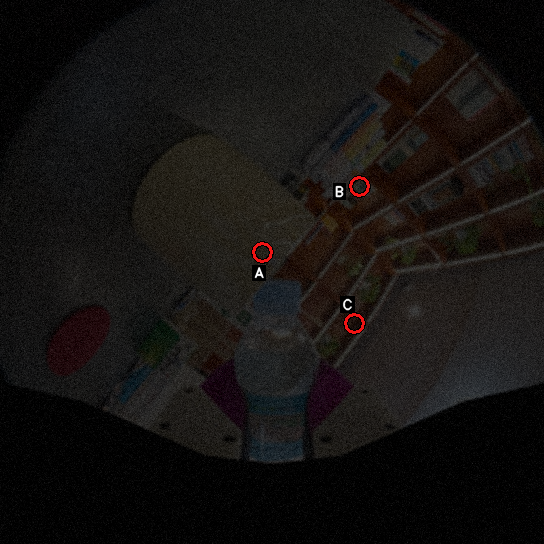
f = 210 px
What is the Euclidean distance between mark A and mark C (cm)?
approx 268.0 centimetres

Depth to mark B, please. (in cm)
I'd say 188.4 centimetres.

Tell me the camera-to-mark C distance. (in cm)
Looks like 247.8 centimetres.

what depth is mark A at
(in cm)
9.5 centimetres from the camera.

